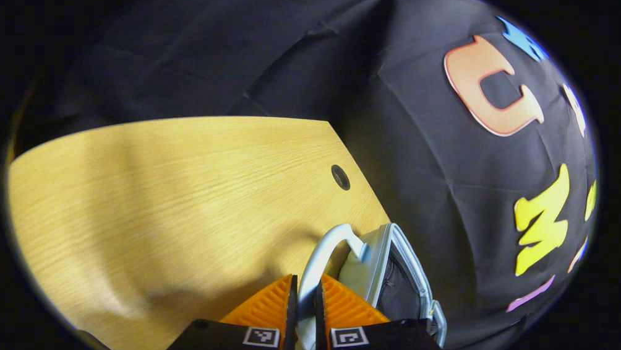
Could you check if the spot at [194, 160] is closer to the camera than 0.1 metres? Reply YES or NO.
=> NO
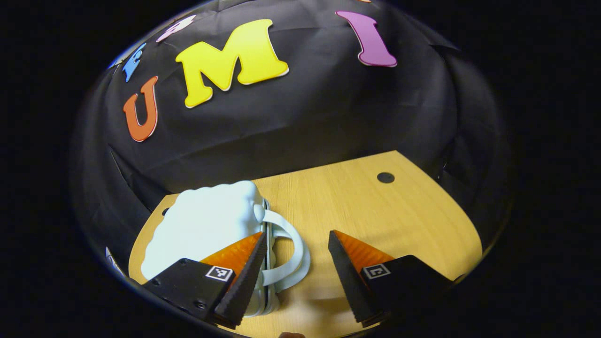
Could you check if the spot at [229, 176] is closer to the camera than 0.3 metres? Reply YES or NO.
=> NO
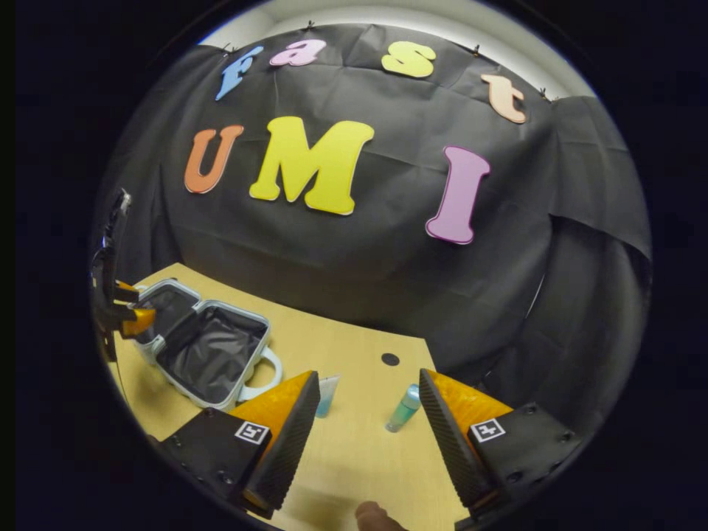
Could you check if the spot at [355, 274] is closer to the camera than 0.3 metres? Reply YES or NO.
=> NO
